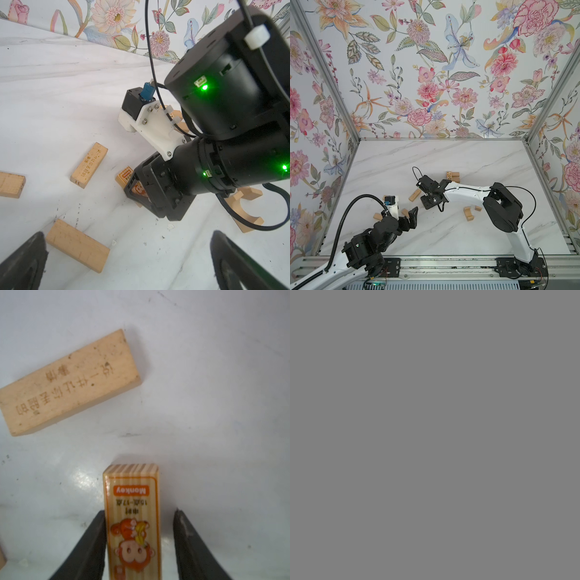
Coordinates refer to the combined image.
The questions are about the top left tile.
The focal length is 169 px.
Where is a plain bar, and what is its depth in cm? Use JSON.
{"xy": [77, 245], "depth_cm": 20.1}
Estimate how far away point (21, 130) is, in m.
0.28
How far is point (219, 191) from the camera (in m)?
0.17
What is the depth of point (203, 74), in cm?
10.9
